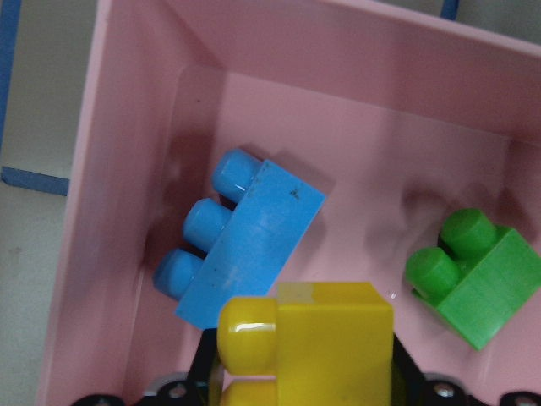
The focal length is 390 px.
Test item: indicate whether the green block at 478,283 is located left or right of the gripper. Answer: Right, judging by the image.
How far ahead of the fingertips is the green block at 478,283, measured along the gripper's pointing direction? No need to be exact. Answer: About 0.06 meters, forward only.
